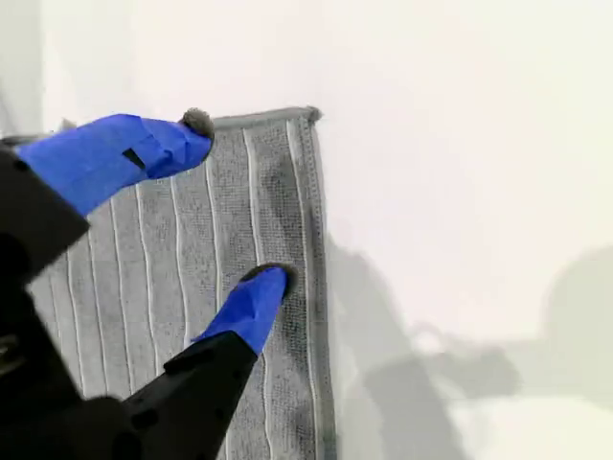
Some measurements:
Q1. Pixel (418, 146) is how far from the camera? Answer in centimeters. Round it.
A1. 15

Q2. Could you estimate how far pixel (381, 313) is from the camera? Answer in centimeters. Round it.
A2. 16

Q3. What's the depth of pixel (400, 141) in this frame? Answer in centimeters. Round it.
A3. 15

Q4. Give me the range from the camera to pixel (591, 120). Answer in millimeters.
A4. 123

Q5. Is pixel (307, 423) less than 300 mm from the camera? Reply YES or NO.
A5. YES

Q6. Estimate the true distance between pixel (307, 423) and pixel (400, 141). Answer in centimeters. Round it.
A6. 12

